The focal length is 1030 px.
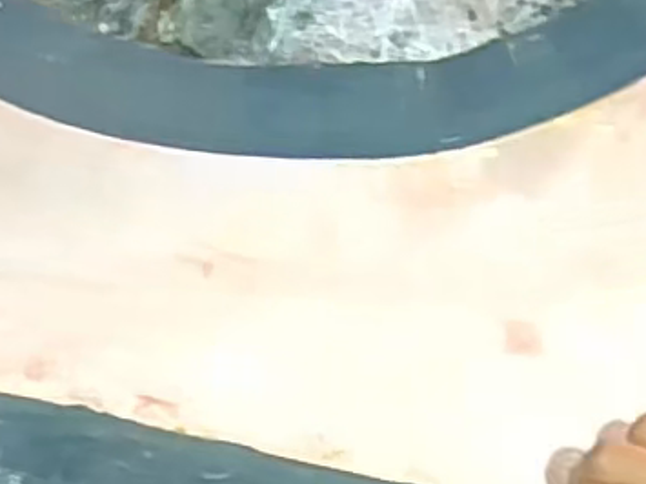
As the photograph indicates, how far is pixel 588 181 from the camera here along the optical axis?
47.8 centimetres

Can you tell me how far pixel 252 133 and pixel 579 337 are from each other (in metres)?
0.182

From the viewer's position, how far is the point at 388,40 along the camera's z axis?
70.4cm

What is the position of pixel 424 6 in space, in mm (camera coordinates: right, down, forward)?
(71, -163, 706)

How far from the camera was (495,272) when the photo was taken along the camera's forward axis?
1.540 ft

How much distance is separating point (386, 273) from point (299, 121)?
0.292 feet

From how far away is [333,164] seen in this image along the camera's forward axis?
481 mm

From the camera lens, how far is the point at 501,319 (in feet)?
1.531

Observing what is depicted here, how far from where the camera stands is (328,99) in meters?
0.503

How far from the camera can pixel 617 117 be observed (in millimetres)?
487

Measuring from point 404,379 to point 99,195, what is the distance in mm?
165

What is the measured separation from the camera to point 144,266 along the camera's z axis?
0.476 meters

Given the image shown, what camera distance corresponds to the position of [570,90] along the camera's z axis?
49.3 cm

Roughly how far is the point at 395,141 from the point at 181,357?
144mm

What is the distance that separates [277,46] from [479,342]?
0.312 meters

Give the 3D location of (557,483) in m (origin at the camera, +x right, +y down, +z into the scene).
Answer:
(0.101, 0.103, 0.446)

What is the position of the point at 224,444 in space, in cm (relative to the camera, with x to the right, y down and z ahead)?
(-4.3, 8.9, 45.6)
